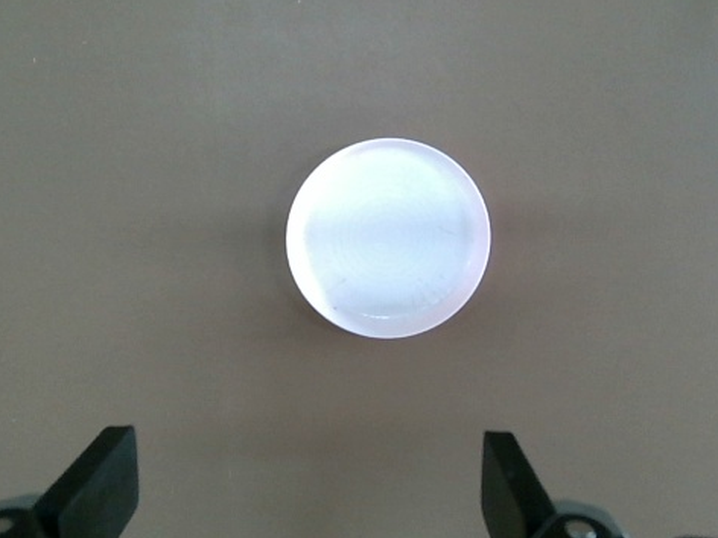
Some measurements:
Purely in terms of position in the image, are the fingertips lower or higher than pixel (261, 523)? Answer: In the image, the fingertips appear higher than pixel (261, 523).
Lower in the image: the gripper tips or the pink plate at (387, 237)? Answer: In the image, the gripper tips appear lower than the pink plate at (387, 237).
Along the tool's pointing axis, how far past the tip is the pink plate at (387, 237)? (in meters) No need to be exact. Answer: 0.39 m.
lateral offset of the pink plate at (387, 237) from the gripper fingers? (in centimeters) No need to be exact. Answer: It comes to 5 cm right.
